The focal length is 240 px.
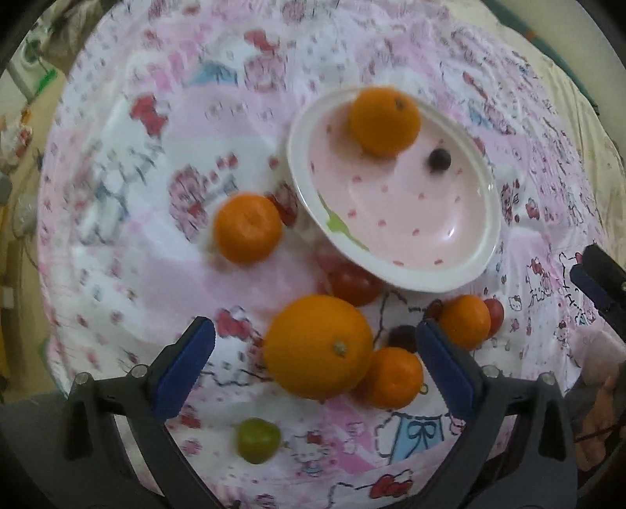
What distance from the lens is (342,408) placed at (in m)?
0.14

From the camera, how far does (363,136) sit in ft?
0.57

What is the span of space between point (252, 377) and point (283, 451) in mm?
61

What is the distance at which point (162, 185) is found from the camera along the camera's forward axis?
145 millimetres

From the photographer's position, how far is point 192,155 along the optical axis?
0.507 feet

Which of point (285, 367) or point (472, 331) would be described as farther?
point (472, 331)

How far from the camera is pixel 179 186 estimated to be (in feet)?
0.49

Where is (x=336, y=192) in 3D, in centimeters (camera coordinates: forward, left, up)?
(17.9, -1.7, 4.4)

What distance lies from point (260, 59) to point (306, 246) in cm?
20.3

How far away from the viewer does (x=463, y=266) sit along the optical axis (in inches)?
6.40

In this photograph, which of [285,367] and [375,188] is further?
[375,188]

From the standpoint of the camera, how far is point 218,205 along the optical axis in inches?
6.14

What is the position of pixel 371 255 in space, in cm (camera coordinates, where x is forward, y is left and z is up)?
(15.4, -3.7, -0.3)

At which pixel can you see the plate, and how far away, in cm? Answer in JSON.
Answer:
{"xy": [391, 269], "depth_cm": 15.1}

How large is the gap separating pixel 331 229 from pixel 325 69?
0.18m

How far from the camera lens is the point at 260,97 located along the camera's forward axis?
17.8 centimetres

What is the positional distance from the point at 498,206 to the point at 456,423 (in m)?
0.20

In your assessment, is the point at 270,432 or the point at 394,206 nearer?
the point at 270,432
